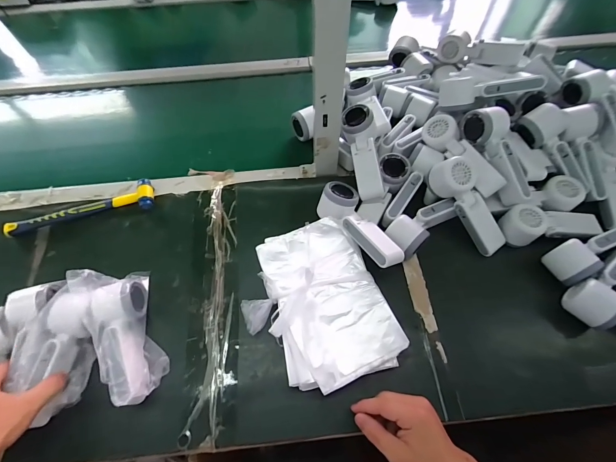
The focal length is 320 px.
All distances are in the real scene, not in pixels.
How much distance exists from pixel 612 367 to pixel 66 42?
1545 millimetres

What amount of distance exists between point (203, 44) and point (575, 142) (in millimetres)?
1081

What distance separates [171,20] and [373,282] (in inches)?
42.57

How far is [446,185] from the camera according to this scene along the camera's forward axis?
50.3 centimetres

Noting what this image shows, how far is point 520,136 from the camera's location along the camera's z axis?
554 millimetres

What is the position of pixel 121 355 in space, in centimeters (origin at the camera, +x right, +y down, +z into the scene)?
(-24.1, 16.1, 41.6)

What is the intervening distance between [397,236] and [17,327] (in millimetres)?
550

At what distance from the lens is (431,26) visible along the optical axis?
1.50 m

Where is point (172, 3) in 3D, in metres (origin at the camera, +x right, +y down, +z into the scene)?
(-0.398, -0.667, 0.938)

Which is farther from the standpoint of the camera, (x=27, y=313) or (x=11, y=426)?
(x=27, y=313)

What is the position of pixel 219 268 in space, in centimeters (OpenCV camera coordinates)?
(-14.3, 6.0, 51.6)

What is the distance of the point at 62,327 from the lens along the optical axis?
0.44m

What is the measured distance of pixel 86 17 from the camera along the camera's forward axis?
0.99m

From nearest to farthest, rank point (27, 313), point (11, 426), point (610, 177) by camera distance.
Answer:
point (11, 426)
point (27, 313)
point (610, 177)

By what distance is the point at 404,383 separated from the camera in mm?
444

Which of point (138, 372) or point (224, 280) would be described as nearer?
point (138, 372)

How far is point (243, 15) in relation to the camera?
98.9 centimetres

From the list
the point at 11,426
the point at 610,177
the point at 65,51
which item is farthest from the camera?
the point at 65,51

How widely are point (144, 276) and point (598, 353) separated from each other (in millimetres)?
692

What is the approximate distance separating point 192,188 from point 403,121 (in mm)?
425

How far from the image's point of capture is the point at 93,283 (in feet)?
1.45

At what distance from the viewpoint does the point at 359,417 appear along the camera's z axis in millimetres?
388

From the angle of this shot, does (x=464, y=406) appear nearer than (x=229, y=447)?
No
